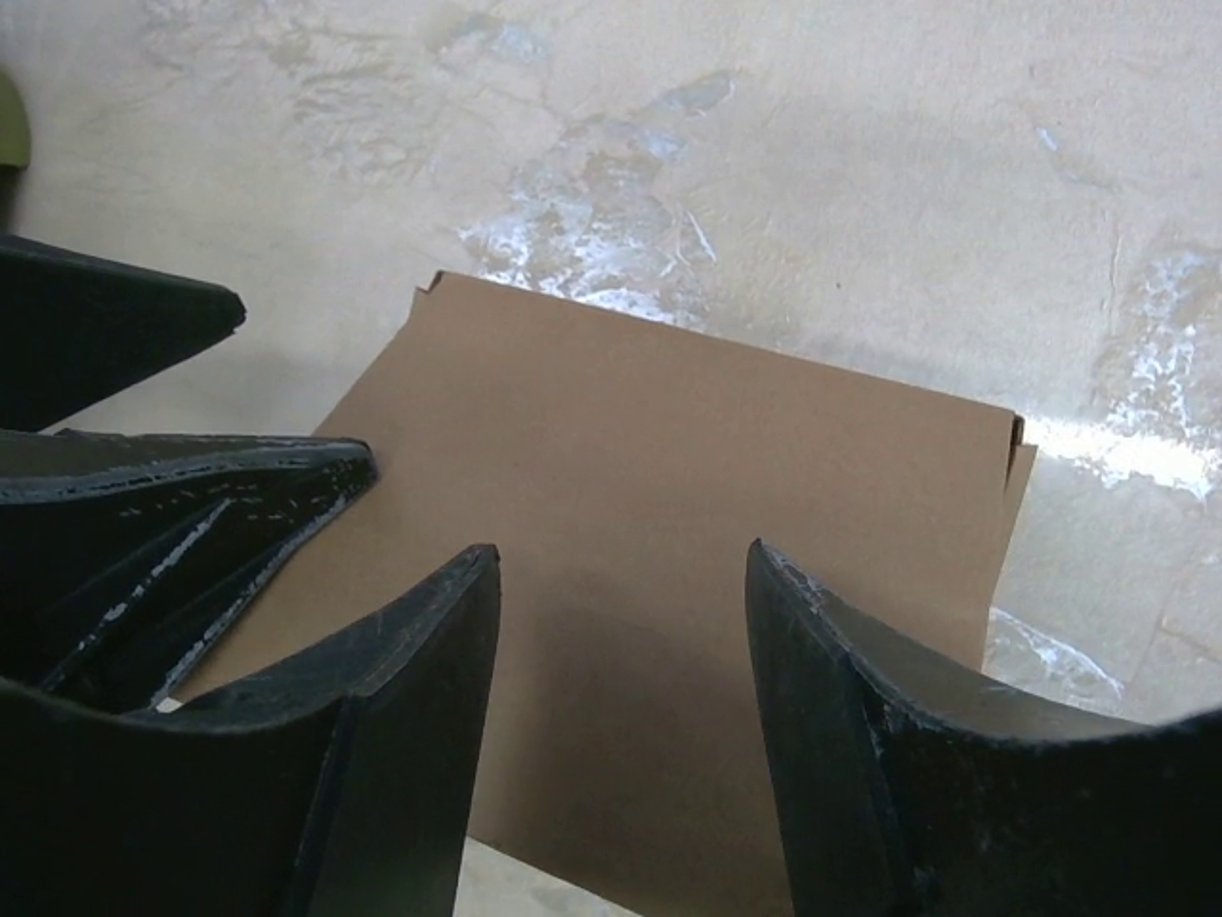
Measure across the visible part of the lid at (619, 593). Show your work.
True size ~ 13.6 cm
Opposite edges: (497, 849), (740, 344)
Size in the image = sqrt((740 - 497)**2 + (849 - 344)**2) = 560 px
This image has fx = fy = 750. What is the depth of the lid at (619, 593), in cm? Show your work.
Depth = focal length * true size / size in the image = 750 * 13.6 / 560 = 18.2 cm
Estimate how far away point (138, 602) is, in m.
0.15
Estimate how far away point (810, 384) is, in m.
0.20
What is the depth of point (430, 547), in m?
0.18
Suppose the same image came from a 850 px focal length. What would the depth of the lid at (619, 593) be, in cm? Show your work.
Depth = focal length * true size / size in the image = 850 * 13.6 / 560 = 20.6 cm
